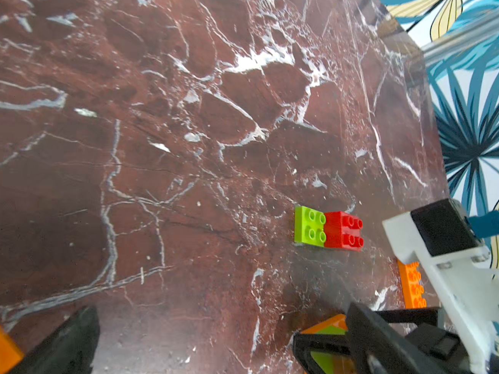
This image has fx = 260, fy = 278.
Measured sideways from the fingers, the position of the lime green square brick @ 310,219 is 83 mm to the right.
The forward offset of the lime green square brick @ 310,219 from the gripper's fingertips along the tool axis is 132 mm.
